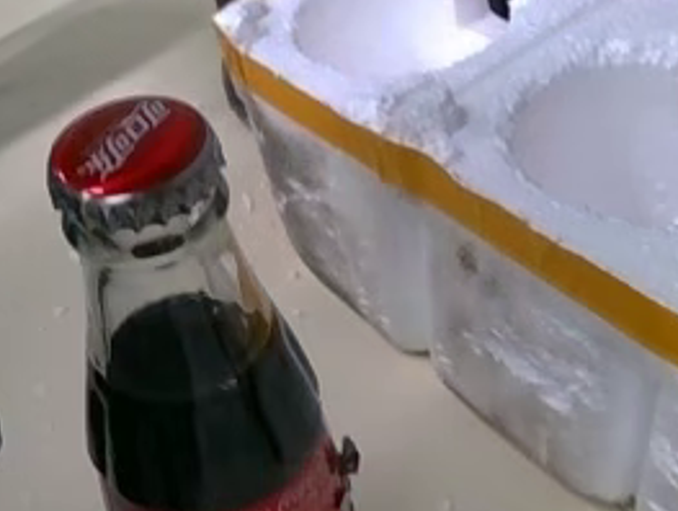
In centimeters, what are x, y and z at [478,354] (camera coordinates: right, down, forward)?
(3.9, 2.9, 29.8)

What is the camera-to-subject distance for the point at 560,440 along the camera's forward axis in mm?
287

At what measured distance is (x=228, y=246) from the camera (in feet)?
0.593

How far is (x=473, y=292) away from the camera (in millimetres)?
280

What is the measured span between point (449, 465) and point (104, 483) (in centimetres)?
13.8

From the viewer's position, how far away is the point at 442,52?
0.366 metres

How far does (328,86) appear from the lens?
28.9 cm

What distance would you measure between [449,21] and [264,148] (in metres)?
0.080

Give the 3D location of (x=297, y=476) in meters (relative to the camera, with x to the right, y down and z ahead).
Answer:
(-0.008, 0.044, 0.202)

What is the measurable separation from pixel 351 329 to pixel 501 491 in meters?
0.080

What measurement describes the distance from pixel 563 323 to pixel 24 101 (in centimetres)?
31.7

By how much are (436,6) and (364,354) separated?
0.397 ft

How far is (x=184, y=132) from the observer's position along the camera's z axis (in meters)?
0.168

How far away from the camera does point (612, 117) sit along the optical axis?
0.980 feet

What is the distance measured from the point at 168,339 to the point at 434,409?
0.162 m

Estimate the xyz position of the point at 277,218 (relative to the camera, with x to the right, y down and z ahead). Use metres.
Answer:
(-0.025, -0.014, 0.401)

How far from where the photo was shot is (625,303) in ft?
0.757

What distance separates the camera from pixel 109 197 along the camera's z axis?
0.160 m
